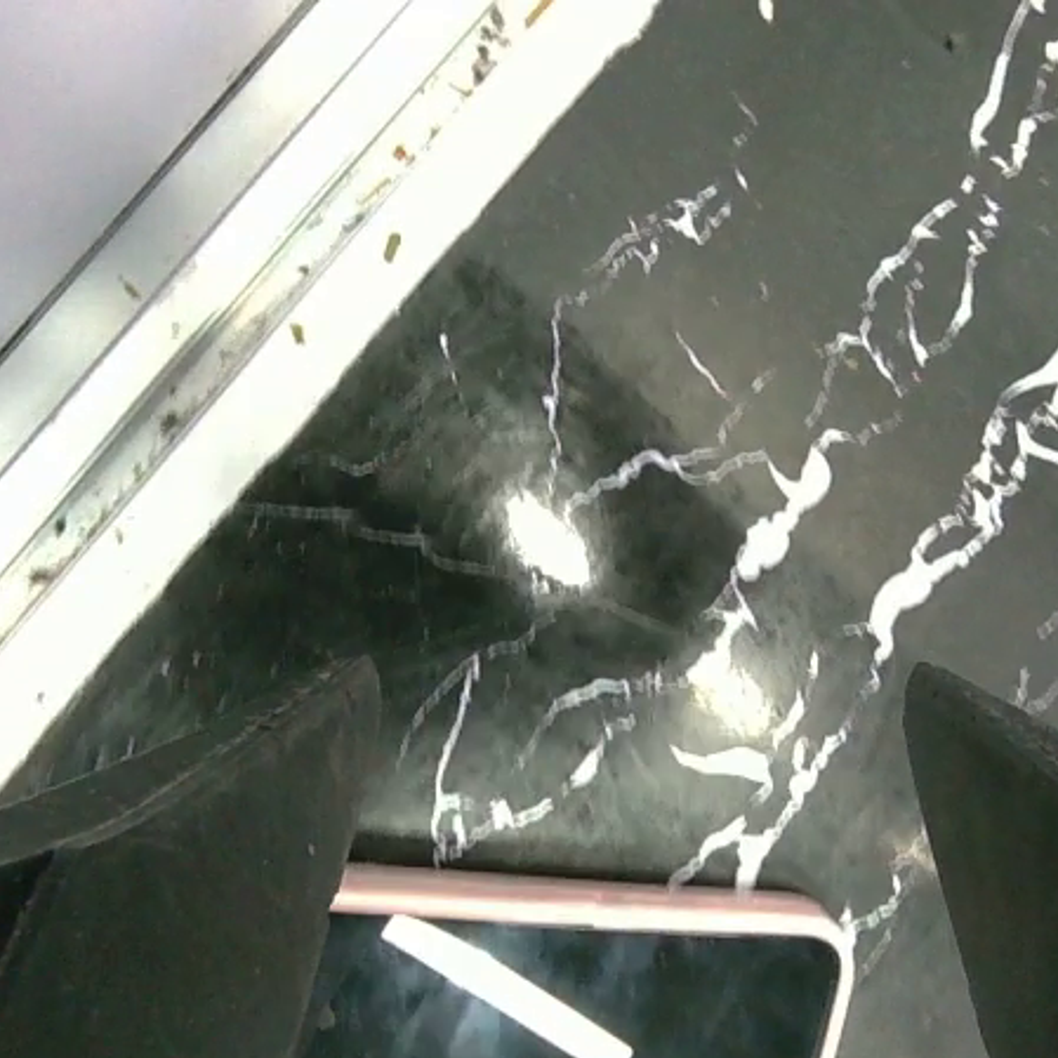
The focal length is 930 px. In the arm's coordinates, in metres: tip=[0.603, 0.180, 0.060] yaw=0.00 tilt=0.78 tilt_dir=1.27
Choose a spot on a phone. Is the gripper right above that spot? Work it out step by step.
Phone: at (484, 1002)
Going straight down, the gripper lands at: (593, 642)
Gap right in the image ≈ -0.023 m
Gap up in the image ≈ -0.070 m
Image right, in the arm's axes = (cos(yaw), sin(yaw)) = (cos(0.00), sin(0.00)) = (1.000, 0.000)
Image up, in the arm's axes = (-sin(yaw), cos(yaw)) = (0.000, 1.000)
Move = gap right × image right + gap up × image up = -0.023 × (1.000, 0.000) + (-0.070) × (0.000, 1.000) = (-0.023, -0.070) m
Goal = tip + move = (0.603, 0.180) + (-0.023, -0.070) = (0.580, 0.110) m
Length of the move = √((-0.023)² + (-0.070)²) = 0.074 m
Lined up (within 0.02 m)? 0.074 ≥ 0.02, so no
